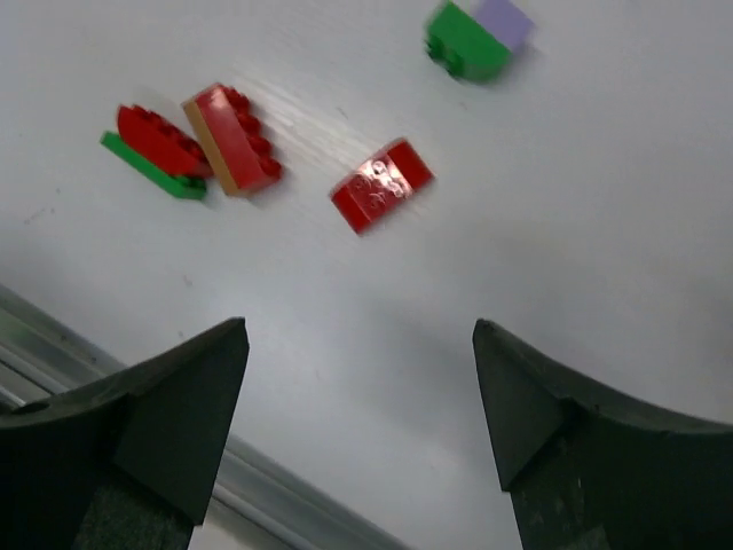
Input: How far do I shift left or right to line up with the green brick located at (184, 188) (metres)? Use a full sentence.
Output: The side-to-side move that centers the gripper on the green brick located at (184, 188) is 0.117 meters to the left.
Input: Would the green brick located at (184, 188) remain out ahead of the end effector after it moves 0.3 meters forward? (Y/N)
Output: N
